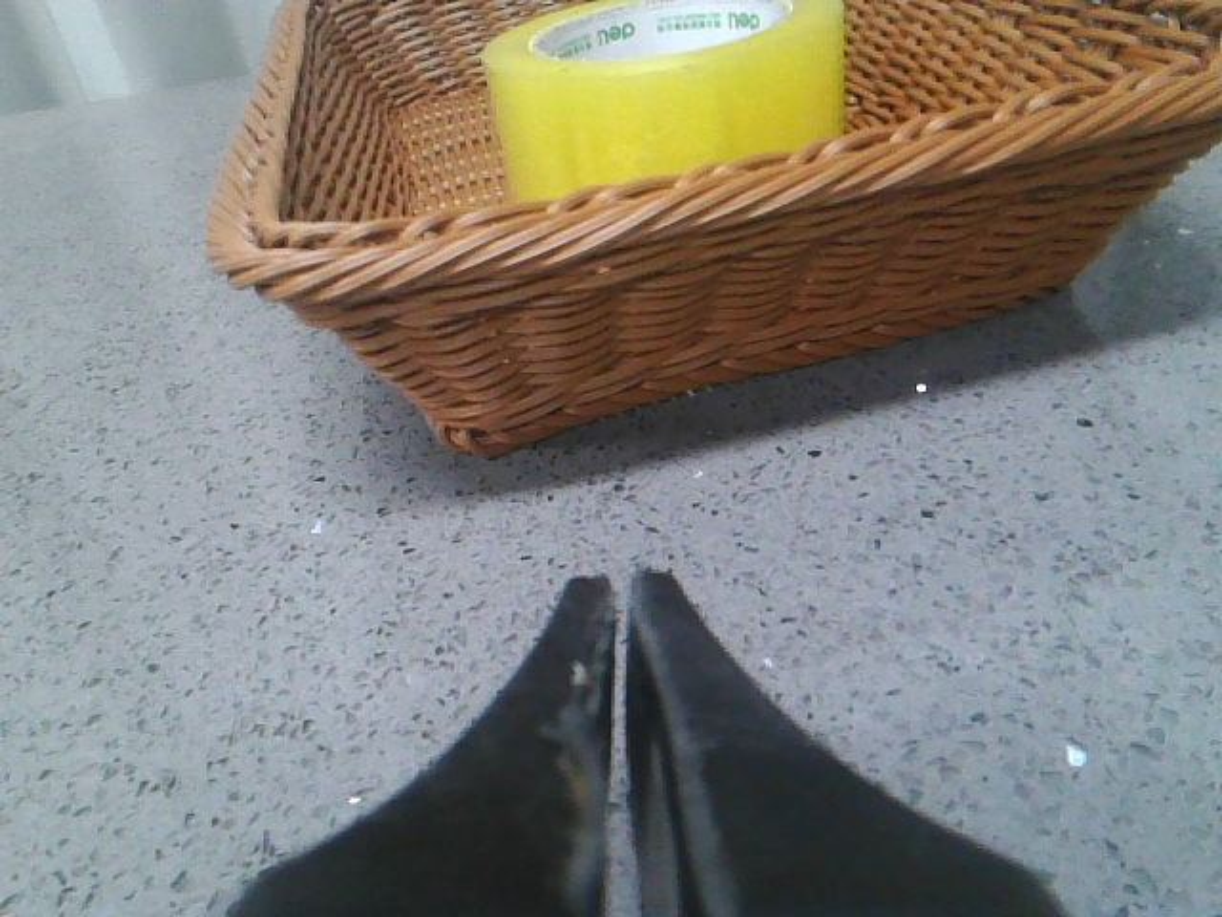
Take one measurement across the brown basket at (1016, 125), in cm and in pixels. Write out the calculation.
True size ≈ 19.9 cm
Opposite edges: (210, 227), (1114, 227)
Size in pixels = 1114 - 210 = 904 px
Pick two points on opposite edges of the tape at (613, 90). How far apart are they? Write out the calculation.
True size ≈ 10.0 cm
Opposite edges: (495, 115), (842, 46)
Size in pixels = sqrt((842 - 495)^2 + (115 - 46)^2) = 354 px
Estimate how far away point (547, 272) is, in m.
0.172
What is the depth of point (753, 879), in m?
0.053
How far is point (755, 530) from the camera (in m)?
0.193
